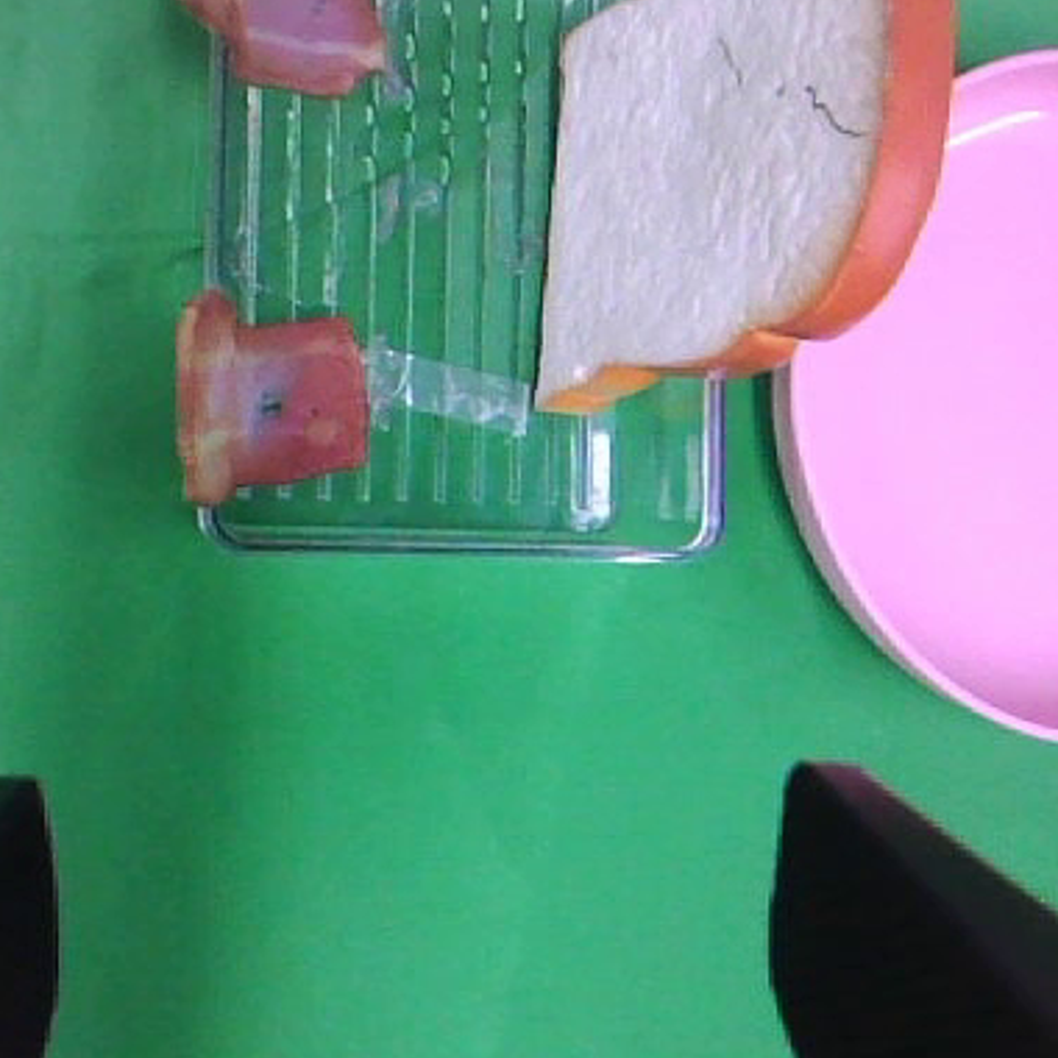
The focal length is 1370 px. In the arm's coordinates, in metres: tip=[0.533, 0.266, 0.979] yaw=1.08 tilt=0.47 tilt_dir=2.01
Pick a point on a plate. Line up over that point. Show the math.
Plate: pixel (1042, 463)
Spot straight below the gripper: (114, 634)
Gap right in the picture ≈ 0.285 m
Gap up in the picture ≈ 0.052 m
Picture right, in the arm's axes = (cos(yaw), sin(yaw)) = (cos(1.08), sin(1.08)) = (0.471, 0.882)
Picture up, in the arm's axes = (-sin(yaw), cos(yaw)) = (-0.882, 0.471)
Move = gap right × picture right + gap up × picture up = 0.285 × (0.471, 0.882) + 0.052 × (-0.882, 0.471) = (0.088, 0.276) m
Target = tip + move = (0.533, 0.266) + (0.088, 0.276) = (0.621, 0.542) m
Distance to move = √(0.088² + 0.276²) = 0.290 m
Lined up before moving (within 0.02 m)? 0.290 ≥ 0.02, so no
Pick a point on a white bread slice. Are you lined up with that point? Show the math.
White bread slice: pixel (753, 123)
Spot straight below the gripper: (114, 634)
Gap right in the picture ≈ 0.129 m
Gap up in the picture ≈ 0.121 m
Picture right, in the arm's axes = (cos(yaw), sin(yaw)) = (cos(1.08), sin(1.08)) = (0.471, 0.882)
Picture up, in the arm's axes = (-sin(yaw), cos(yaw)) = (-0.882, 0.471)
Move = gap right × picture right + gap up × picture up = 0.129 × (0.471, 0.882) + 0.121 × (-0.882, 0.471) = (-0.046, 0.171) m
Target = tip + move = (0.533, 0.266) + (-0.046, 0.171) = (0.487, 0.437) m
Distance to move = √((-0.046)² + 0.171²) = 0.177 m
Lined up (within 0.02 m)? 0.177 ≥ 0.02, so no
